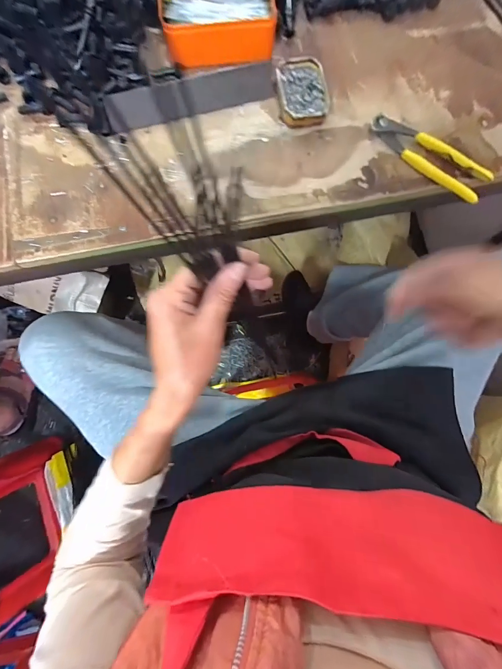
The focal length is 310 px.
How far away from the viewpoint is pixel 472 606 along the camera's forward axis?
0.156m

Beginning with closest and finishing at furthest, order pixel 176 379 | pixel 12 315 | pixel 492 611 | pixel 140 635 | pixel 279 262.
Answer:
pixel 492 611
pixel 140 635
pixel 176 379
pixel 12 315
pixel 279 262

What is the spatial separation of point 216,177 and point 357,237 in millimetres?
492

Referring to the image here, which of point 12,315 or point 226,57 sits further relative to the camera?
point 12,315

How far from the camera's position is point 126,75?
1.337 feet

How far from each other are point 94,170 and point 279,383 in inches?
29.08

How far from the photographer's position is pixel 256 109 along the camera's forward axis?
42.1cm

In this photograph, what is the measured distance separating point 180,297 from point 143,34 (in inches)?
16.86

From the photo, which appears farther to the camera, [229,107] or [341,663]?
[229,107]

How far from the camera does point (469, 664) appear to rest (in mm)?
139

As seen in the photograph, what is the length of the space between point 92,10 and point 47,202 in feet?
0.841

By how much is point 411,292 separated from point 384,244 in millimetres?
548

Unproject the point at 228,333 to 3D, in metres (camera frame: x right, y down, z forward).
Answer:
(-0.077, -0.002, 1.091)

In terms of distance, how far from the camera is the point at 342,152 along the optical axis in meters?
0.409

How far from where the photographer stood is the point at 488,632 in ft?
0.490

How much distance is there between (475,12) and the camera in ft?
1.468

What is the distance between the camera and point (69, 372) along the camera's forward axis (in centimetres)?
42.2

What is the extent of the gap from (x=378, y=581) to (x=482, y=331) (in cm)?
19.8

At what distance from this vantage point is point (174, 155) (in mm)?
406

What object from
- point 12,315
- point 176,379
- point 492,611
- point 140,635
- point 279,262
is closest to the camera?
point 492,611

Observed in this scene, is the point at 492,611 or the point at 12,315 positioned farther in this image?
the point at 12,315

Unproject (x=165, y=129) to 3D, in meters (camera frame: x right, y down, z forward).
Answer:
(-0.112, -0.270, 0.414)

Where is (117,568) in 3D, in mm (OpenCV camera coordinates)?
(-119, 209, 281)
